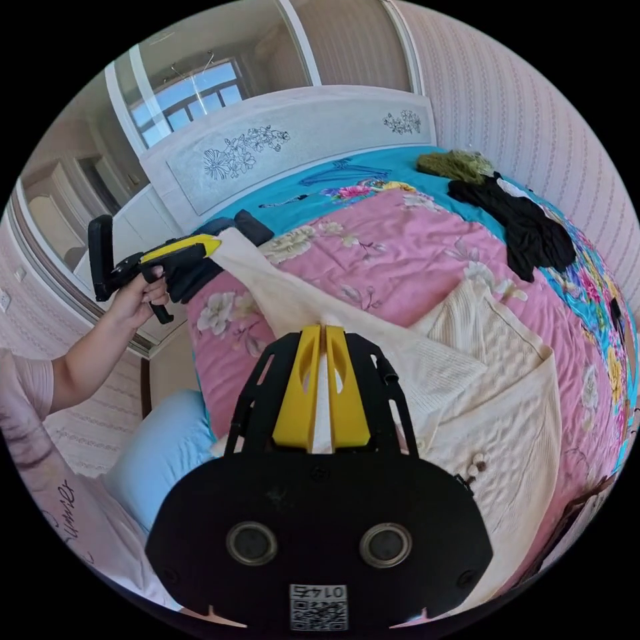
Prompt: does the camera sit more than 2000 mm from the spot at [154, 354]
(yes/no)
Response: no

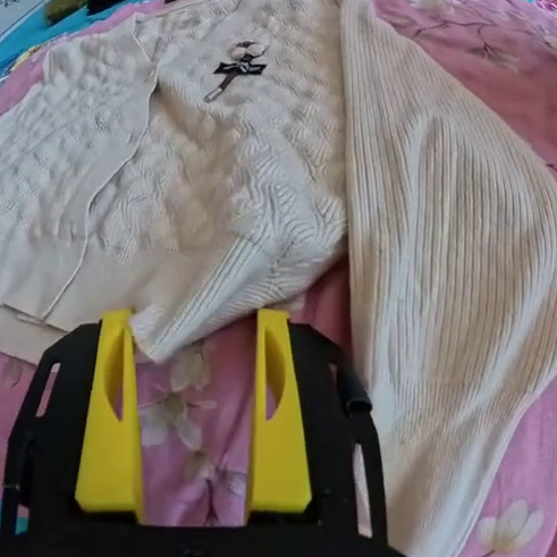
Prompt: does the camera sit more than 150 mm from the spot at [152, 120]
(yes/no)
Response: yes

